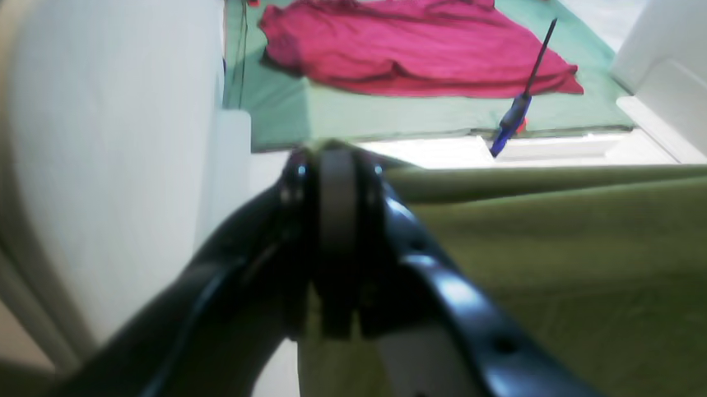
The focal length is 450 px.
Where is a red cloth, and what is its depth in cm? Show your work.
Location: (434, 45)
Edge pixels: (267, 40), (539, 45)
Apparent span = sqrt((539 - 267)^2 + (45 - 40)^2) = 272 px
Actual span: about 62.3 cm
Depth = focal length * actual span / apparent span = 450 * 62.3 / 272 = 103.1 cm
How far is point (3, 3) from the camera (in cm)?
14.8
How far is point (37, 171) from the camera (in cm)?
15.6
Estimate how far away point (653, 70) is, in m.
0.835
